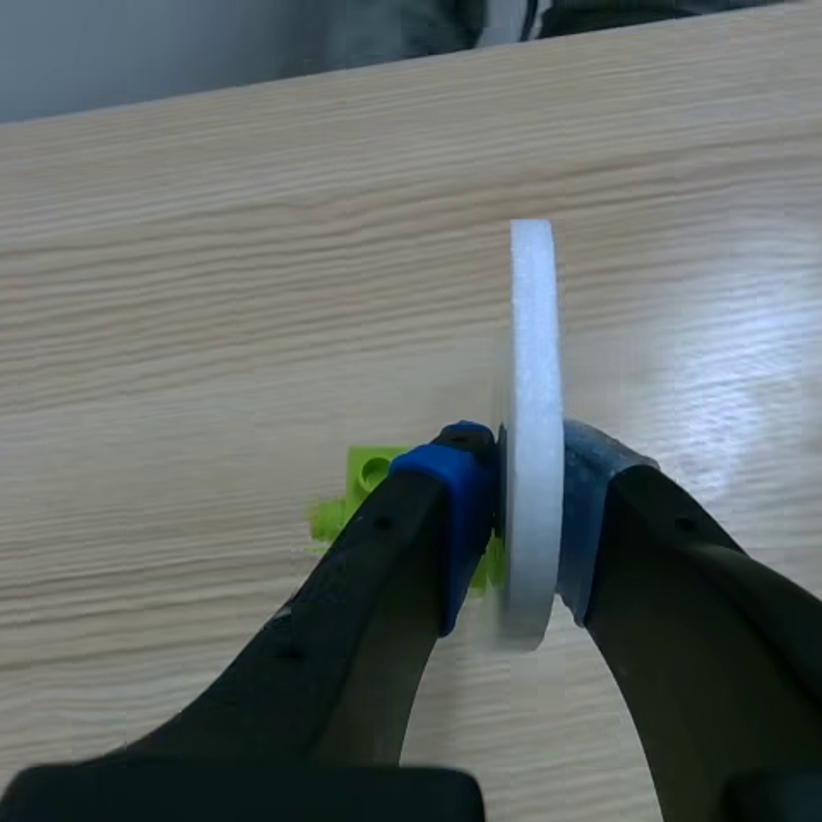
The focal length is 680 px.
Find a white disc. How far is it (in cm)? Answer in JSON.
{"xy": [535, 326], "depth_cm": 12.1}
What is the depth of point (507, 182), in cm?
25.5
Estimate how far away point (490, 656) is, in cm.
18.7
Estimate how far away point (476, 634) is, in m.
0.190
